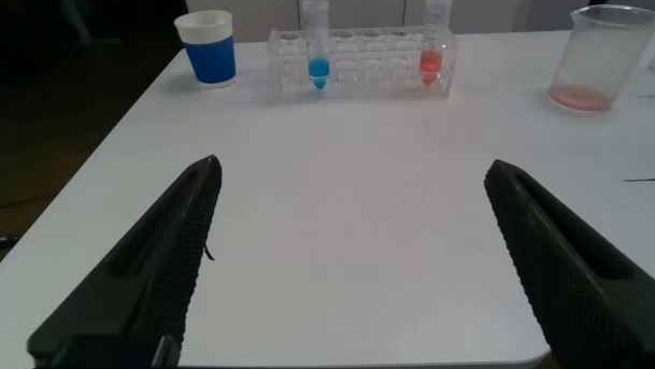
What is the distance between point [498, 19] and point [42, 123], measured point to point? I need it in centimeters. About 238.8 cm apart.
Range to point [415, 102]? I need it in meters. It's roughly 0.459 m from the lens.
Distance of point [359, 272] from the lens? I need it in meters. The depth is 0.267 m.
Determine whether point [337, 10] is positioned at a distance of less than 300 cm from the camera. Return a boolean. True
